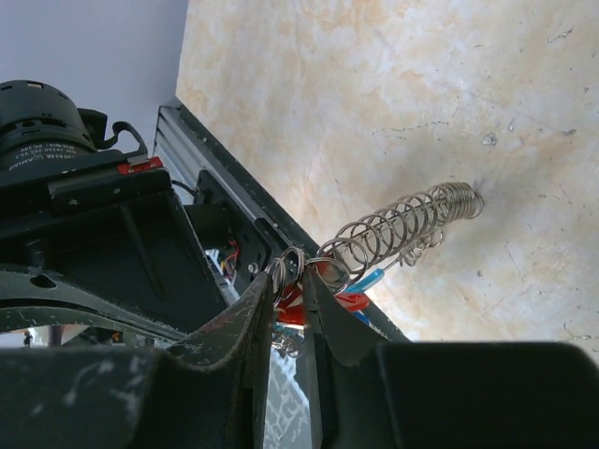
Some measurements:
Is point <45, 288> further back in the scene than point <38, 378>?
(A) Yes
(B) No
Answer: A
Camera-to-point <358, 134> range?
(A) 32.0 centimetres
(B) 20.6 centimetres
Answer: A
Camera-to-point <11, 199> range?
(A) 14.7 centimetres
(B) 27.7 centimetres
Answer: A
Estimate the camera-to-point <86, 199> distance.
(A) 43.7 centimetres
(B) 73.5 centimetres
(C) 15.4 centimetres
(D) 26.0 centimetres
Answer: C
